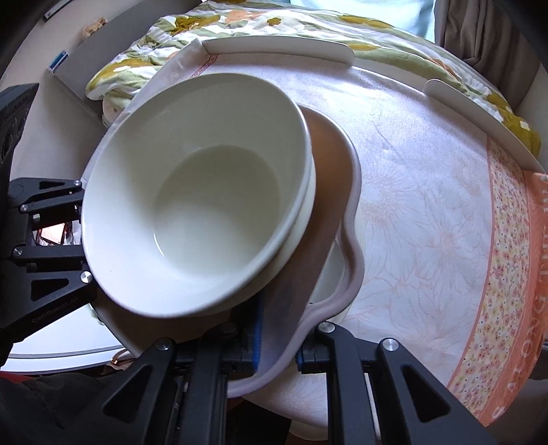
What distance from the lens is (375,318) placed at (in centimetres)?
13.8

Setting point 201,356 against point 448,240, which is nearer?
point 201,356

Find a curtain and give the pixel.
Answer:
[459, 27]

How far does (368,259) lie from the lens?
15.1cm

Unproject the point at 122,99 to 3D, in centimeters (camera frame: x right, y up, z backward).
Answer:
(-52.1, 46.0, -46.6)

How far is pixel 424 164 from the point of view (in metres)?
0.164

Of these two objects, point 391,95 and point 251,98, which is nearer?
point 251,98

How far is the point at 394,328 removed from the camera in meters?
0.133

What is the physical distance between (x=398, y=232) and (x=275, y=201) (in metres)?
0.111

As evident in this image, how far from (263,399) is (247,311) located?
0.111 meters

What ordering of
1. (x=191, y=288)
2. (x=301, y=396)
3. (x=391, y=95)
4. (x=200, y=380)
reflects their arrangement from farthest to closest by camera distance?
1. (x=391, y=95)
2. (x=301, y=396)
3. (x=191, y=288)
4. (x=200, y=380)

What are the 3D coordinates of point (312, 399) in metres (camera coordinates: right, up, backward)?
(0.030, -0.131, -0.126)

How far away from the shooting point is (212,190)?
0.120 meters

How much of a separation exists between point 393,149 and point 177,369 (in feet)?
0.772

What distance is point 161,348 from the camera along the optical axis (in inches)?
2.53

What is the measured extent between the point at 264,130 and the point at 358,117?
14.5 centimetres

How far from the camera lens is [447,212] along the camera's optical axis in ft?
0.490

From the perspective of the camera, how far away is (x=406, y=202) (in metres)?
0.158
